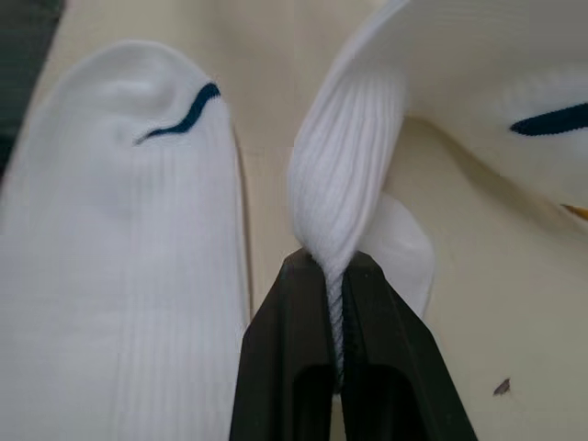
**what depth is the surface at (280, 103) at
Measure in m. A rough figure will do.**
0.16 m

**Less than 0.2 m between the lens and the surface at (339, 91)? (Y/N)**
Y

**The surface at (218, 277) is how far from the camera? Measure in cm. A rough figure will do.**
11 cm

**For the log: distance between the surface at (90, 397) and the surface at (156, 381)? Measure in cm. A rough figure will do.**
2 cm

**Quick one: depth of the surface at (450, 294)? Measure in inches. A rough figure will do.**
5 in

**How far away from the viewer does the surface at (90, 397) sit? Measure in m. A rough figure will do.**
0.10 m

